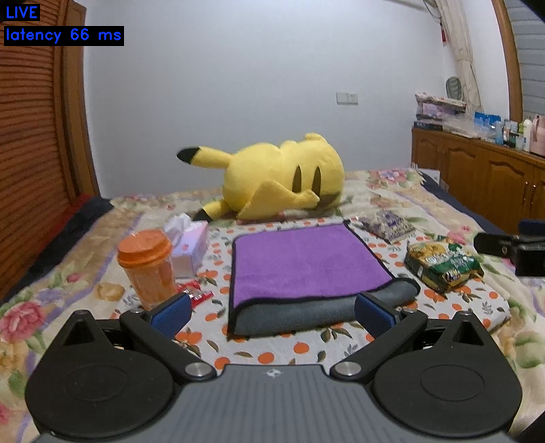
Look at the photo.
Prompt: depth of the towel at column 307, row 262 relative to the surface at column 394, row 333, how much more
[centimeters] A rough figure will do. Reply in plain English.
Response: How much farther the towel at column 307, row 262 is than the surface at column 394, row 333 from the camera: 42 centimeters.

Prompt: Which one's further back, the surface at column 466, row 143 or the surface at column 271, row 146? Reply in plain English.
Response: Between the surface at column 466, row 143 and the surface at column 271, row 146, the one lying at greater depth is the surface at column 466, row 143.

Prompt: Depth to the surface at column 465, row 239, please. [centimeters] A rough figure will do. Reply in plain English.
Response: The distance between the lens and the surface at column 465, row 239 is 58 centimeters.

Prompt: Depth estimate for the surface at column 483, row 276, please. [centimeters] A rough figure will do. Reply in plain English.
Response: The camera is separated from the surface at column 483, row 276 by 40 centimeters.

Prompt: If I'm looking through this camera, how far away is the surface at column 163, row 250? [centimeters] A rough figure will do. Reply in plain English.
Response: The camera's distance to the surface at column 163, row 250 comes out to 32 centimeters.

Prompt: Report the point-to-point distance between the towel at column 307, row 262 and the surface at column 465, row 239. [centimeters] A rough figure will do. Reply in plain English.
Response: In the real scene, the towel at column 307, row 262 and the surface at column 465, row 239 are separated by 49 centimeters, point to point.

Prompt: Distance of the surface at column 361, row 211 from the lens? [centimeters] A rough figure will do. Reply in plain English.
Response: In this image, the depth of the surface at column 361, row 211 is roughly 79 centimeters.

